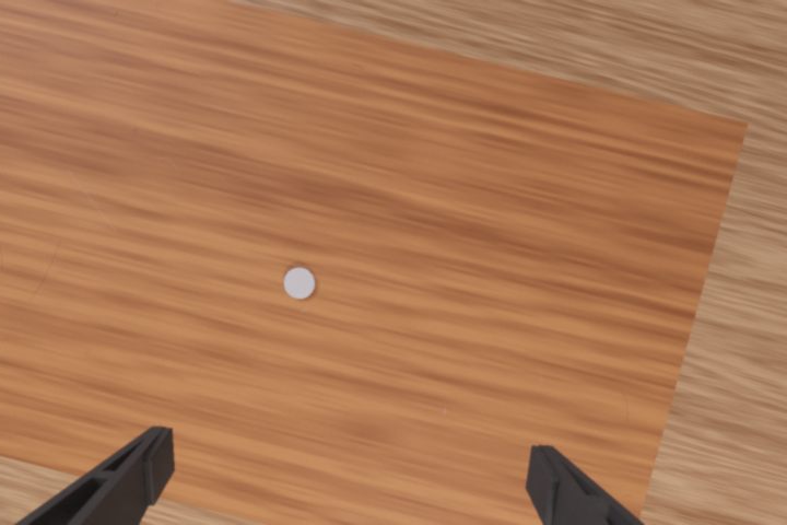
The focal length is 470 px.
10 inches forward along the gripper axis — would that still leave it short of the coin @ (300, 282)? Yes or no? no
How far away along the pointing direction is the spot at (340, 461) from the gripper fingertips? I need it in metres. 0.121 metres
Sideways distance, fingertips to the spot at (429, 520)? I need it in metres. 0.044 metres right
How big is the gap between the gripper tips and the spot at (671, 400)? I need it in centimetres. 23.1 centimetres
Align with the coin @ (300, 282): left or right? left
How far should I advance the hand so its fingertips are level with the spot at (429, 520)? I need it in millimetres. 114 millimetres
